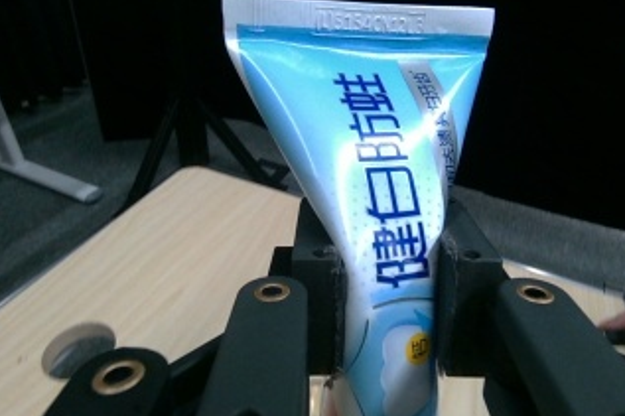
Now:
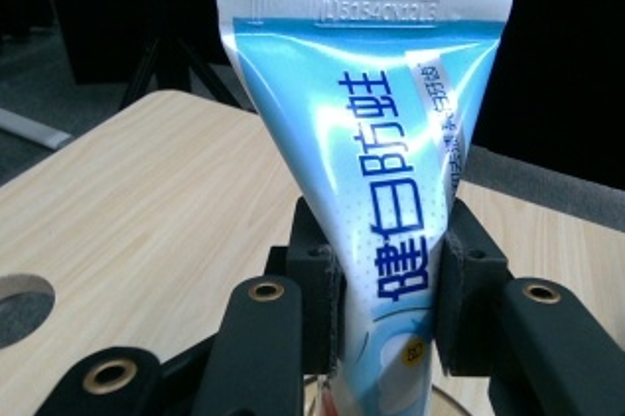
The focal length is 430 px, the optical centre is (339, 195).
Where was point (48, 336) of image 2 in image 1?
hidden
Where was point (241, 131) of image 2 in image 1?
[251, 202]
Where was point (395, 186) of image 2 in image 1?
moved
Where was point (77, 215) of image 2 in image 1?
[128, 276]
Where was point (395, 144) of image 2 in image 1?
moved
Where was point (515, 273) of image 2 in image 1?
hidden
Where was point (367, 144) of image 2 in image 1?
moved
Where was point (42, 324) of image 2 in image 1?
hidden
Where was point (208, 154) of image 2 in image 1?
[226, 223]
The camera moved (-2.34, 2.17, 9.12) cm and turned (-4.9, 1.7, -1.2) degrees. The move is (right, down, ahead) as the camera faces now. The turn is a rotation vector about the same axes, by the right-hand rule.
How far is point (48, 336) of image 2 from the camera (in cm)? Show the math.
In image 1: hidden, so can't triangulate
Estimated depth ~ 22.6 cm
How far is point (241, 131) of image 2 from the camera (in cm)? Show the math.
In image 1: (251, 202)
Lens distortion: small
Without the rotation = (251, 202) rotated by (4.9, -1.7, 1.2) degrees = (238, 163)
Disparity in y = 163 - 131 = 32 px
Pixels from centre = 163 - 195 = -32 px
Depth = (focal length * move down - pixels from centre * move ahead) / disparity = (430 * 2.17 - (-32) * 9.12) / 32 = (933.1 - (-291.84)) / 32 = 1224.94 / 32 = 38.3 cm
